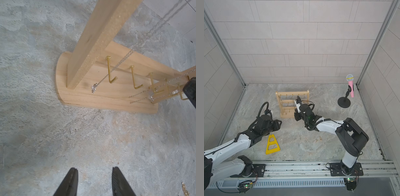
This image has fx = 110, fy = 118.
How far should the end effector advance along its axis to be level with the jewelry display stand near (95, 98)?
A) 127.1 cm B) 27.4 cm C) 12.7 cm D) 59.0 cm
C)
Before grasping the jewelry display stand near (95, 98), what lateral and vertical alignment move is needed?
0.1 cm right, 0.7 cm up.
